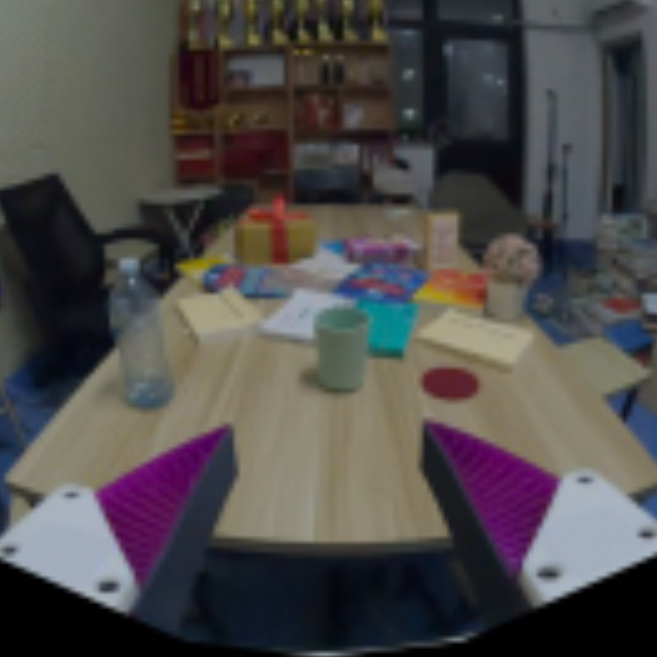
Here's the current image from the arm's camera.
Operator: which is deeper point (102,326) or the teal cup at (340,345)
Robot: point (102,326)
